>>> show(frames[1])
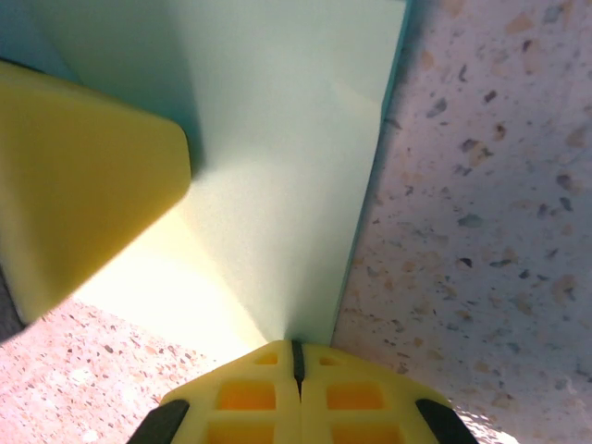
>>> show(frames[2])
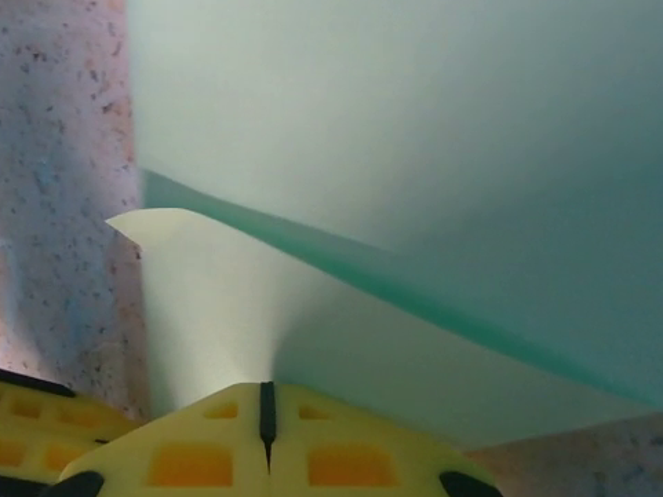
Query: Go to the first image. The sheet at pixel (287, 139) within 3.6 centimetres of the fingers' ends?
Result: no
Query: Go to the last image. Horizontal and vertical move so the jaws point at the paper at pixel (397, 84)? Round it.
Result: 2 centimetres right, 6 centimetres up
